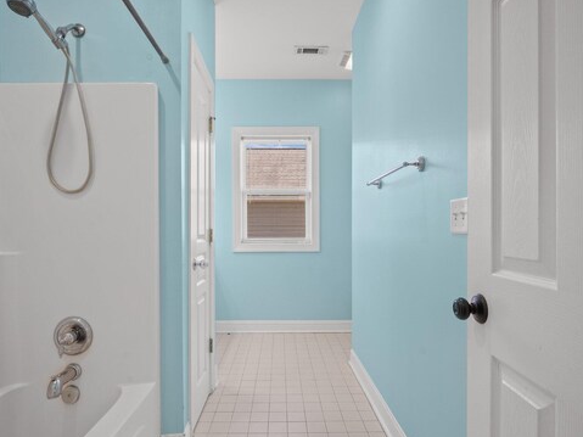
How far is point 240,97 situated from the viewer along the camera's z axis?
3837 mm

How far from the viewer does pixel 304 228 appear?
390 centimetres

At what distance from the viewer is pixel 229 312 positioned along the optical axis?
3.76m

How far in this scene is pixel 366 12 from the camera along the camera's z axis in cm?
246

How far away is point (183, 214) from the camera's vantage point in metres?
1.70

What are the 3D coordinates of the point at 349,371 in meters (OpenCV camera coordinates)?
(0.44, 1.16, 2.73)

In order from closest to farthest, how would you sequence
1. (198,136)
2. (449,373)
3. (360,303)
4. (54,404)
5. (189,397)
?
(449,373) < (54,404) < (189,397) < (198,136) < (360,303)

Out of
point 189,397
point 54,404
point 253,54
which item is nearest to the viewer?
point 54,404

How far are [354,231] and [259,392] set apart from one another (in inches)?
51.9

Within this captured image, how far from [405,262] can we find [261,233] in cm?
236

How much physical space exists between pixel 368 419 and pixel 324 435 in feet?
0.99

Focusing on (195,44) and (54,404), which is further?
(195,44)

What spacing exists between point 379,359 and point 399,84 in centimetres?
147

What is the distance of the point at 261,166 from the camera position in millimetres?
3870

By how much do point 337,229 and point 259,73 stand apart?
175cm

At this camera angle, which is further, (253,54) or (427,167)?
(253,54)

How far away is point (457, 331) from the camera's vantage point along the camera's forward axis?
1.19 metres

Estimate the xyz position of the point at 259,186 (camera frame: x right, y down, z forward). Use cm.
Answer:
(-34, -33, 387)

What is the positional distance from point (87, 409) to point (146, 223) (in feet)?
2.67

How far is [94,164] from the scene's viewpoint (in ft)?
5.01

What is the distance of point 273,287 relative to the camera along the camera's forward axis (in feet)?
12.5

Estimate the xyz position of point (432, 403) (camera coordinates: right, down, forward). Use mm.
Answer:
(527, 693, 1360)

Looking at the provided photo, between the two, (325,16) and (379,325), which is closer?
(379,325)
